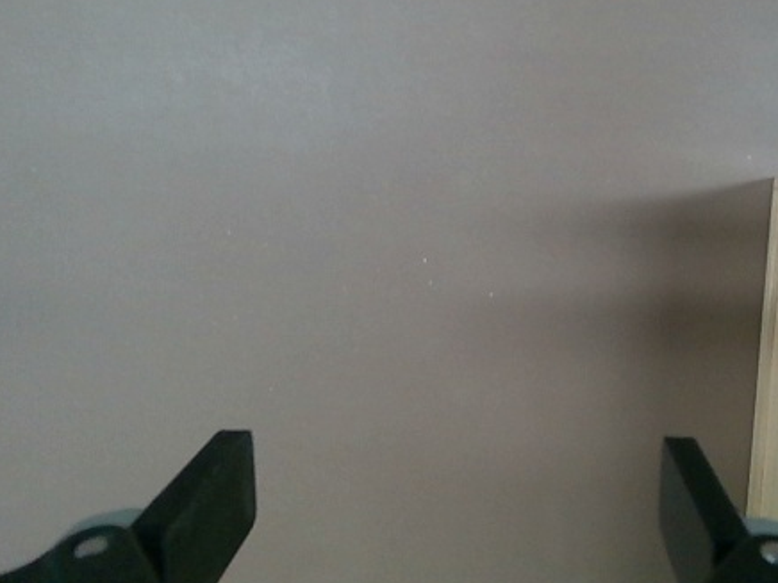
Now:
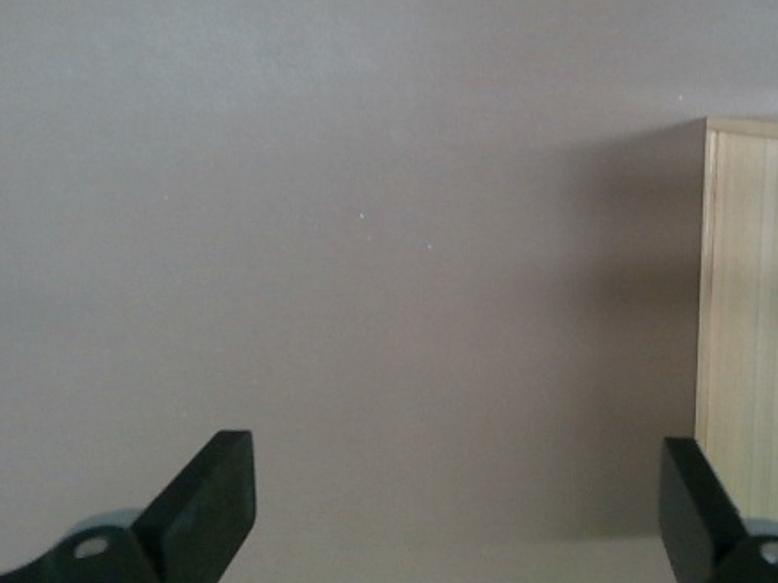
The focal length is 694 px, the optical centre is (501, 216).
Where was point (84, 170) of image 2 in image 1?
[149, 199]
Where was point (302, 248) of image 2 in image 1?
[361, 289]
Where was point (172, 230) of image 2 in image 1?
[231, 265]
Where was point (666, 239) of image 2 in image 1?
[727, 297]
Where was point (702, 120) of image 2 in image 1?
[769, 180]
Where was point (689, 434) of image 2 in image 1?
[741, 497]
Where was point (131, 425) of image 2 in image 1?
[173, 461]
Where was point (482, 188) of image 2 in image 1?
[546, 237]
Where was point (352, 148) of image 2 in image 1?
[419, 191]
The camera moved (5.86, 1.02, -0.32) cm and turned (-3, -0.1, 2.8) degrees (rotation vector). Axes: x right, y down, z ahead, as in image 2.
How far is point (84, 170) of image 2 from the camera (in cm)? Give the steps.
In image 1: (149, 199)
Lens distortion: small
Corrected for the turn = (149, 199) rotated by (3, 0.1, -2.8) degrees = (149, 180)
Parallax in x = 149 − 84 = 65 px
Pixels from centre = 149 − 501 = -352 px
Depth = (focal length × move right − pixels from centre × move ahead) / parallax = (694 × 5.86 − (-352) × (-0.32)) / 65 = (4066.84 − 112.64) / 65 = 3954.2 / 65 = 60.8 cm
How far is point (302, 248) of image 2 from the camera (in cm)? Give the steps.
In image 1: (361, 289)
Lens distortion: small
Corrected for the turn = (361, 289) rotated by (3, 0.1, -2.8) degrees = (366, 259)
Parallax in x = 366 − 302 = 64 px
Pixels from centre = 366 − 501 = -135 px
Depth = (focal length × move right − pixels from centre × move ahead) / parallax = (694 × 5.86 − (-135) × (-0.32)) / 64 = (4066.84 − 43.2) / 64 = 4023.64 / 64 = 62.9 cm
